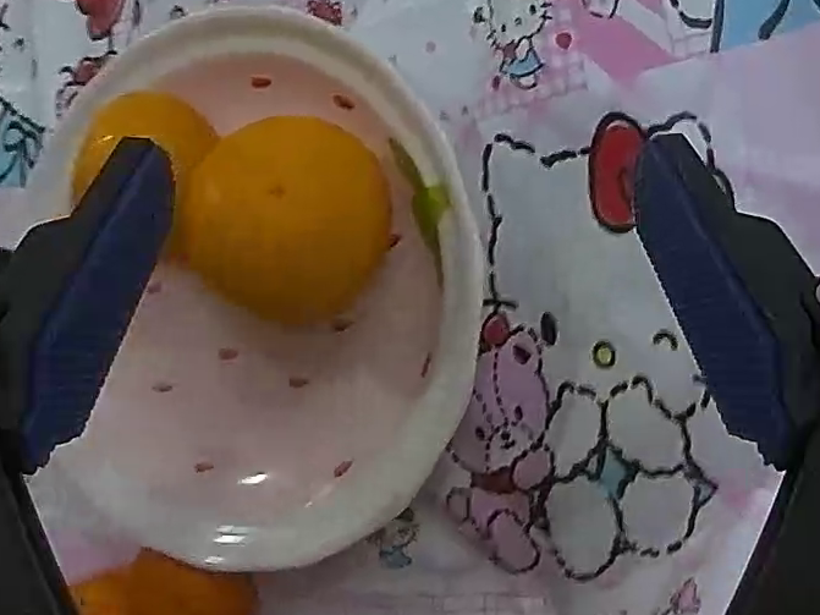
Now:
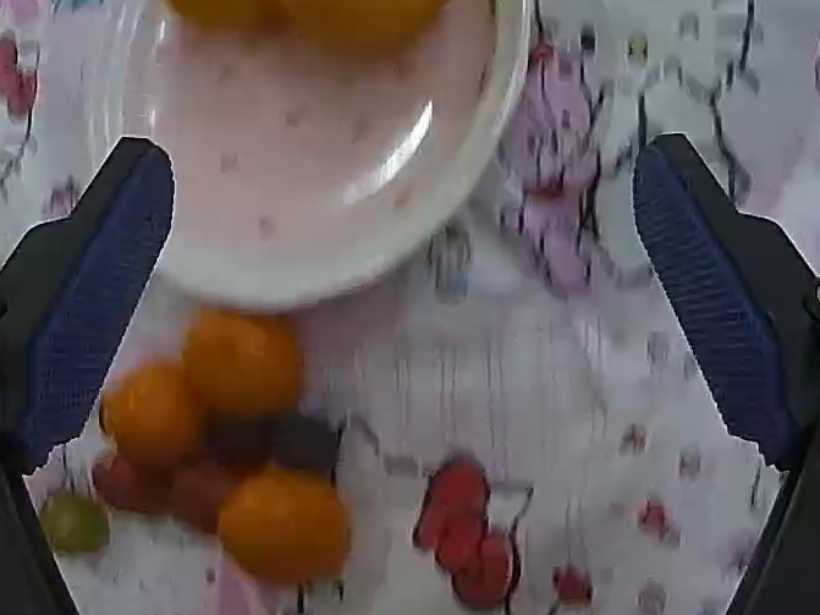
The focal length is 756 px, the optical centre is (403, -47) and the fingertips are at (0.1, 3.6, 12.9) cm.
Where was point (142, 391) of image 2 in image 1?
[97, 598]
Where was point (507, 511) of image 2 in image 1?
out of view
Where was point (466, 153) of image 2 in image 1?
[406, 451]
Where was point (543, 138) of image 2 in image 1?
[493, 430]
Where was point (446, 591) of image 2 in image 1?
out of view
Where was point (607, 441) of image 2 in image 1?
out of view
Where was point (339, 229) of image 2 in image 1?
[276, 493]
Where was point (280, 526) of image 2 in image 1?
out of view
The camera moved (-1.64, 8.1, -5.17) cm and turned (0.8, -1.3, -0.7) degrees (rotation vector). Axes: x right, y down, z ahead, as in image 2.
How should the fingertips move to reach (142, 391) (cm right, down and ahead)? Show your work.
In image 1: (97, 598)
Lens distortion: too large to triangulate
Estimated depth ~ 22.9 cm
Right of the camera ~ -9.5 cm
Down from the camera ~ 15.9 cm
Offset = (right, down, depth) - fingertips = (-9.5, 15.9, 22.9) - (0.1, 3.6, 12.9) = (-9.6, 12.3, 10.0) cm
If I closed now, would that point be between the fingertips? no
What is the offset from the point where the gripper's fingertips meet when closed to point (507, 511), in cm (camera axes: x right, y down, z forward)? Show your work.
In image 1: out of view, so can't triangulate
Estimated depth ~ 17.6 cm
Right of the camera ~ 3.1 cm
Down from the camera ~ 16.4 cm
Offset = (right, down, depth) - fingertips = (3.1, 16.4, 17.6) - (0.1, 3.6, 12.9) = (3.0, 12.8, 4.7) cm
If I closed now, would that point be between the fingertips? no
